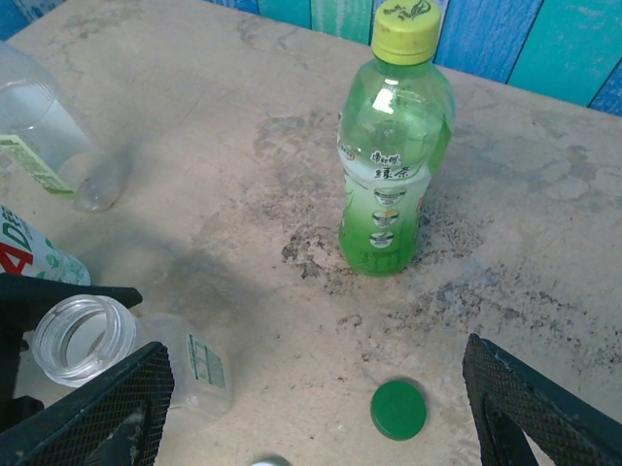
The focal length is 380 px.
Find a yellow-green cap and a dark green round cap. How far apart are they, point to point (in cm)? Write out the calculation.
Yellow-green cap: pixel (407, 26), depth ≈ 15.9 cm
Dark green round cap: pixel (398, 409), depth ≈ 27.6 cm
Offset across the image ≈ 21.7 cm
Depth offset = 27.6 - 15.9 = 11.7 cm
Distance = √(offset across the image² + depth offset²) = √(21.7² + 11.7²) = 24.7 cm
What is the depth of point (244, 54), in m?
0.52
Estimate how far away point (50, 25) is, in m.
0.60
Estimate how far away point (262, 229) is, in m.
0.38
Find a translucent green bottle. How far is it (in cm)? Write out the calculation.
Location: (393, 184)
Edge pixels: (339, 118), (444, 151)
Size in pixels = √((444 - 339)² + (151 - 118)²) = 110 px
Real size ≈ 6.1 cm
Distance from the camera = focal length × real size / size in pixels = 380 × 6.1 / 110 = 21.1 cm
